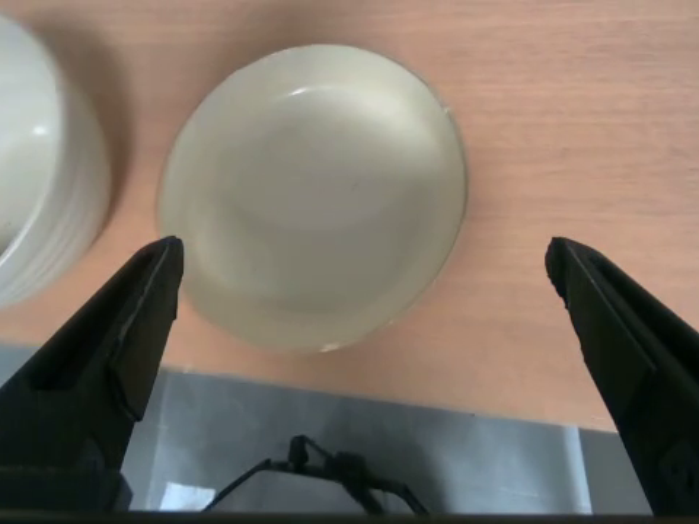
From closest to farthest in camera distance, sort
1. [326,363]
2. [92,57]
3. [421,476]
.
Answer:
[326,363] → [92,57] → [421,476]

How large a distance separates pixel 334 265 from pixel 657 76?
0.18 metres

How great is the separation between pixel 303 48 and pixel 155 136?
98mm

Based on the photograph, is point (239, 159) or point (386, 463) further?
point (386, 463)

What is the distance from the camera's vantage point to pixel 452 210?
0.23 m

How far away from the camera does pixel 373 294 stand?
22.0cm

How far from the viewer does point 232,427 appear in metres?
1.00

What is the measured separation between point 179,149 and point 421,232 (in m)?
0.14

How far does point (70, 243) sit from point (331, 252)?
130 millimetres

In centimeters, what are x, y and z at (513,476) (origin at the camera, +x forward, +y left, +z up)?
(88.9, -30.3, -39.9)

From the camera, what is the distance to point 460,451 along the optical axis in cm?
91.0

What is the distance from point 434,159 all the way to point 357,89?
56mm

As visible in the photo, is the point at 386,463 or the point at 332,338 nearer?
the point at 332,338

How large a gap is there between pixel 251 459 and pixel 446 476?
396mm

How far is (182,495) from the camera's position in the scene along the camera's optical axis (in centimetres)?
101.1

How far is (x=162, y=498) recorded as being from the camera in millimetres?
1015

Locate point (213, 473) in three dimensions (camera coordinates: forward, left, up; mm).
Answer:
(998, 290, -451)

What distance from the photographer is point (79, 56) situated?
0.987ft

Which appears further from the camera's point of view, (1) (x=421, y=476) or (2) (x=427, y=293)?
(1) (x=421, y=476)

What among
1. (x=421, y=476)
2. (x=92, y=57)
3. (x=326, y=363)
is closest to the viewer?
(x=326, y=363)

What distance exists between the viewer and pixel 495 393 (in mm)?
200

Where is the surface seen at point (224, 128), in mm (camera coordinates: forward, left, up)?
(262, 69, 74)

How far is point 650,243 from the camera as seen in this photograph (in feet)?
0.68
